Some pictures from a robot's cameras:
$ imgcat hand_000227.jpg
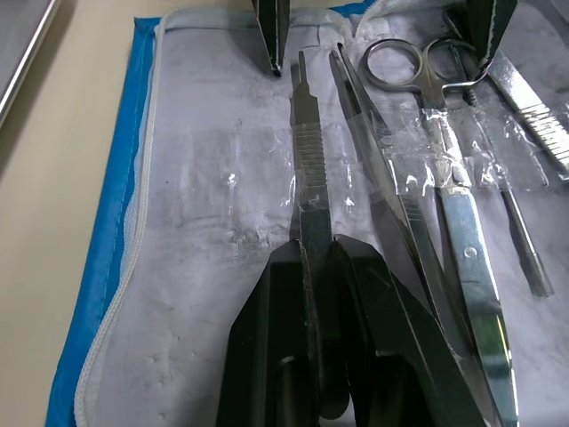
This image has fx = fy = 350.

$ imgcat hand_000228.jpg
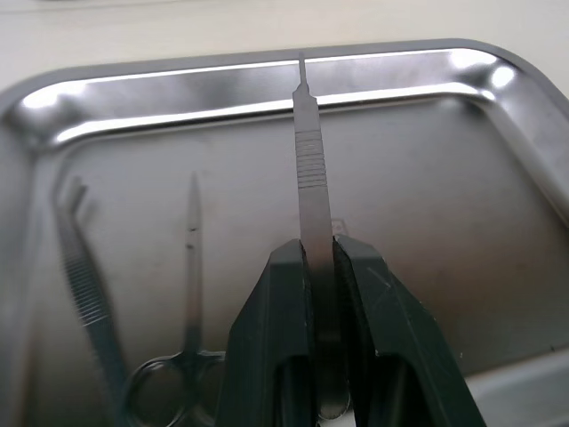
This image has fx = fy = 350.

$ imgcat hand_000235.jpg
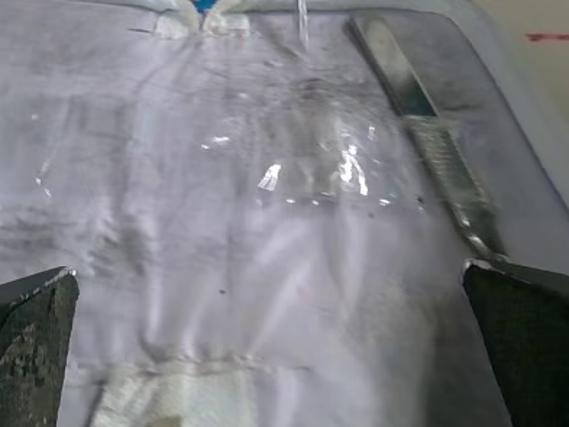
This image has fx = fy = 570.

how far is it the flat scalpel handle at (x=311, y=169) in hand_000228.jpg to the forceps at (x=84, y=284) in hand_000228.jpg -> I'd say 11.0 cm.
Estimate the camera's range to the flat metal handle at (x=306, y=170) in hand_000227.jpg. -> 11.7 cm from the camera.
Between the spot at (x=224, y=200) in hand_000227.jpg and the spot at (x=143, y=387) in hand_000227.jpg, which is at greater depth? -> The spot at (x=224, y=200) in hand_000227.jpg is the farther one.
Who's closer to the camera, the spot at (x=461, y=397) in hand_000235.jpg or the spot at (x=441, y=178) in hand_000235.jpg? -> That would be the spot at (x=461, y=397) in hand_000235.jpg.
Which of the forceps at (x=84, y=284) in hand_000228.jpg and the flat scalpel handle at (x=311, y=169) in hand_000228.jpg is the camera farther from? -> It's the forceps.
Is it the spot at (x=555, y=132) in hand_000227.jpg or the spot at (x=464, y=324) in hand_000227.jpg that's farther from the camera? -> That would be the spot at (x=555, y=132) in hand_000227.jpg.
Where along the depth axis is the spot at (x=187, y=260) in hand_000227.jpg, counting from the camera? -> It's about 10.9 cm away.
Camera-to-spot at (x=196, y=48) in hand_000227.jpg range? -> Roughly 15.0 cm.
